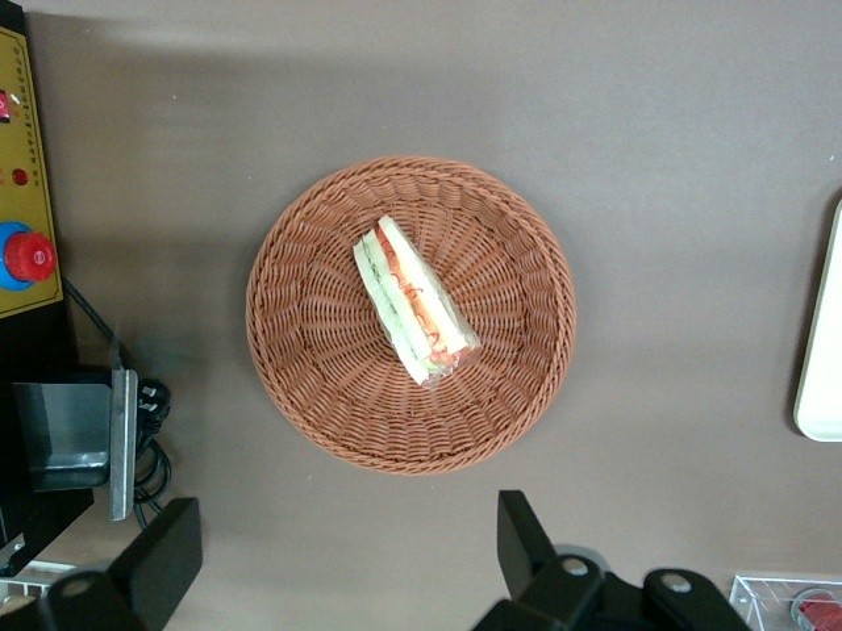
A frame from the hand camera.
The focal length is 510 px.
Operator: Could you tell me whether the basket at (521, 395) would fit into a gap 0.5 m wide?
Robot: Yes
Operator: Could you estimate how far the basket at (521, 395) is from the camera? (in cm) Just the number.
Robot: 48.3
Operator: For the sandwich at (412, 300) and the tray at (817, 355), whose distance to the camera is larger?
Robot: tray
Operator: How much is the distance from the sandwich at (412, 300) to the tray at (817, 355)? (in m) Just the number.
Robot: 0.423
